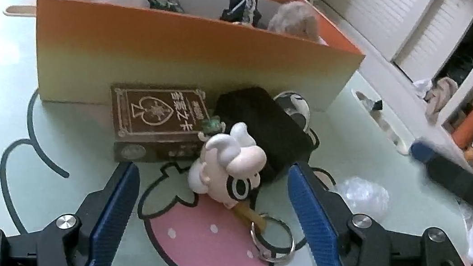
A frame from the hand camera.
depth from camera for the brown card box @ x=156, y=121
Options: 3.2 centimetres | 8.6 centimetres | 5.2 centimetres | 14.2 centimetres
14.2 centimetres
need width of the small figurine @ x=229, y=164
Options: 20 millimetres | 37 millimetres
37 millimetres
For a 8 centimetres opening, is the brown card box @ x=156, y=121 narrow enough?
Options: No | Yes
Yes
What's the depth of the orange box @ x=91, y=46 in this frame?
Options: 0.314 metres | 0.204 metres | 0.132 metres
0.132 metres
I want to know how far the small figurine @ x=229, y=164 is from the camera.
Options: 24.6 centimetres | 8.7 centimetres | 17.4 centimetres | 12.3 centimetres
12.3 centimetres
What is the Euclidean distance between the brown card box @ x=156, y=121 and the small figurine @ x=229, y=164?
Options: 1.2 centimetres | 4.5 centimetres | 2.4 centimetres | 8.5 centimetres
4.5 centimetres
